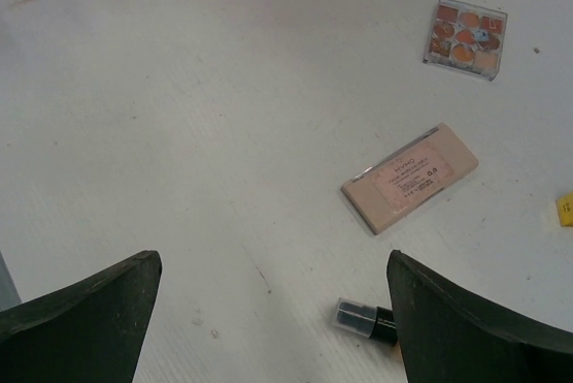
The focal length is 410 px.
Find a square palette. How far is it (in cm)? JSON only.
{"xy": [467, 35], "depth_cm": 36.7}
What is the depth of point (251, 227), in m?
0.309
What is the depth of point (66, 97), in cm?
34.3
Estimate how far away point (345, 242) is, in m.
0.307
